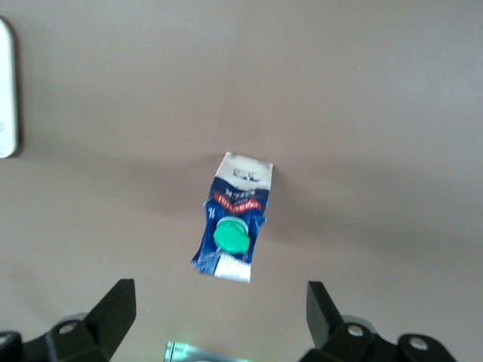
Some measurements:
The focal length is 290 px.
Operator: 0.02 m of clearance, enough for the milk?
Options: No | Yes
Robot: No
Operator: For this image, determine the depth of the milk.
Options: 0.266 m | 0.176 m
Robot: 0.266 m
